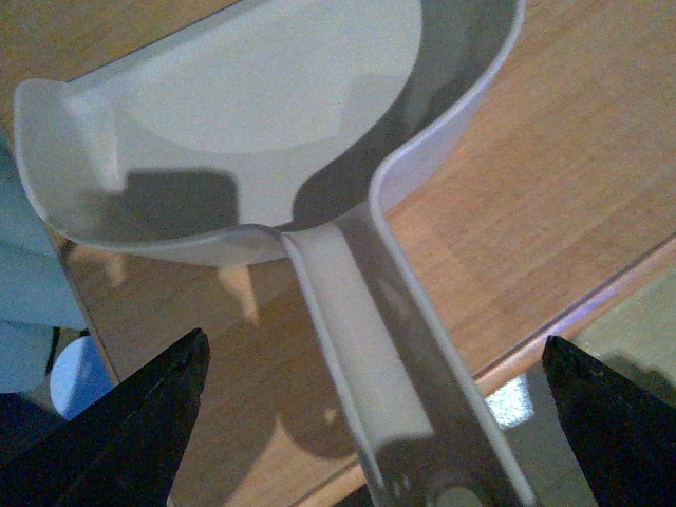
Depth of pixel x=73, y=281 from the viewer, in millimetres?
211
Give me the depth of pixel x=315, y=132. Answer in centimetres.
21
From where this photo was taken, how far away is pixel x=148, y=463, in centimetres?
8
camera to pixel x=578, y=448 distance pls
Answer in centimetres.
9
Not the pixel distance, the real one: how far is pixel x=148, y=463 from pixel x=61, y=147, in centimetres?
17
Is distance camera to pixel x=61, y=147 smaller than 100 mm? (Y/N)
N
